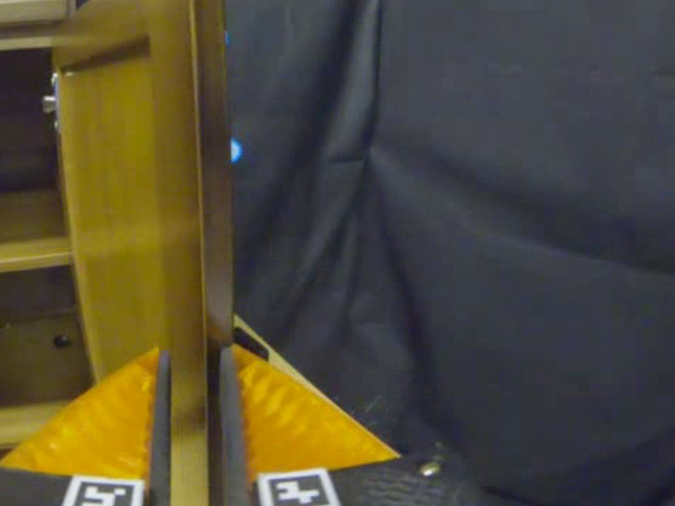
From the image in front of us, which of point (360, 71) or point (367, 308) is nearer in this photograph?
point (360, 71)

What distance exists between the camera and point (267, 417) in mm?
111

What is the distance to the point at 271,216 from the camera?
3.101 ft

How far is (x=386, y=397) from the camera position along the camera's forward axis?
125.1cm

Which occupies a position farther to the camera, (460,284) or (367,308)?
(367,308)

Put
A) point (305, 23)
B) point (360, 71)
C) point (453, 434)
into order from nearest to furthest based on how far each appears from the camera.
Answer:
point (305, 23), point (360, 71), point (453, 434)

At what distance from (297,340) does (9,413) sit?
2.533 feet

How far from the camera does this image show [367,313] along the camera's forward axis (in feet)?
4.001

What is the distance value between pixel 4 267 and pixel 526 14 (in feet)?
3.000

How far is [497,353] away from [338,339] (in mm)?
455

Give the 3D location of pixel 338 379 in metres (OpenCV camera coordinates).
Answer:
(0.024, 0.422, 1.314)

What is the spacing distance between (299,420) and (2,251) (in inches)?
14.59

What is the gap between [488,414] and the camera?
991 millimetres

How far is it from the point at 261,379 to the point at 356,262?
40.78 inches

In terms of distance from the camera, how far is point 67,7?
0.255 m

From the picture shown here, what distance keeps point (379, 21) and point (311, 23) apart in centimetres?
19.3

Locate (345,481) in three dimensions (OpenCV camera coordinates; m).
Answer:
(0.006, 0.050, 0.079)

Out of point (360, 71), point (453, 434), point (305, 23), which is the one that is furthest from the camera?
point (453, 434)

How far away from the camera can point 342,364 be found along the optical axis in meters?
1.293

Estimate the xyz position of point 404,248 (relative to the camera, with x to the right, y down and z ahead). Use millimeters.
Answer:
(158, -7, 1056)

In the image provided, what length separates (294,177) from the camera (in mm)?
943

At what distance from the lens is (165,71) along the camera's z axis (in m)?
0.115

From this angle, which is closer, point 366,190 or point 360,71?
point 360,71
